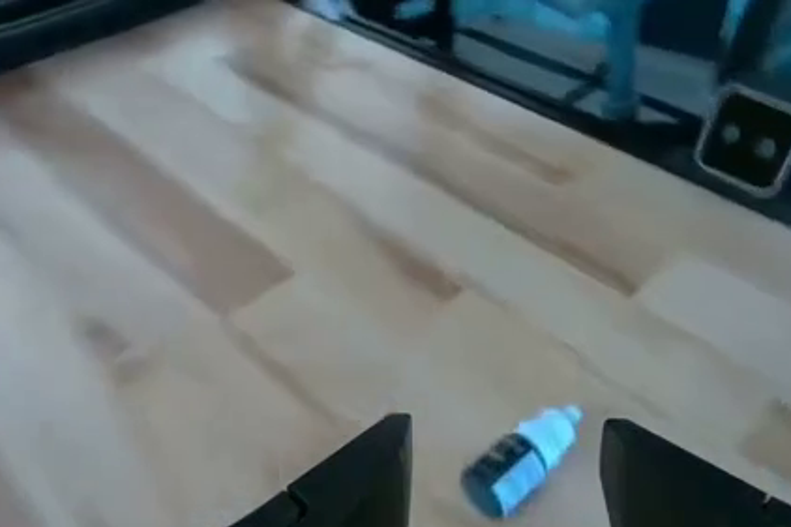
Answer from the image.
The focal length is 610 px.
Planning a pinch grasp on the lone fallen small bottle at column 520, row 460: how wide is it?
Roughly 21 mm.

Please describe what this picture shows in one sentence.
The picture shows a small bottle with a pale tip lying on its side on a light wooden surface, with two dark gripper fingers at the lower edge of the view.

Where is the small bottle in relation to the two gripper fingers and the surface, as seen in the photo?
The small bottle lies on the wooden surface and appears between the two gripper fingers.

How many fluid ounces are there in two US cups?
There are 16 US fluid ounces in two US cups.

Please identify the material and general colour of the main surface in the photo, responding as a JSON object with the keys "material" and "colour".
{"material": "wood", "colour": "light brown"}

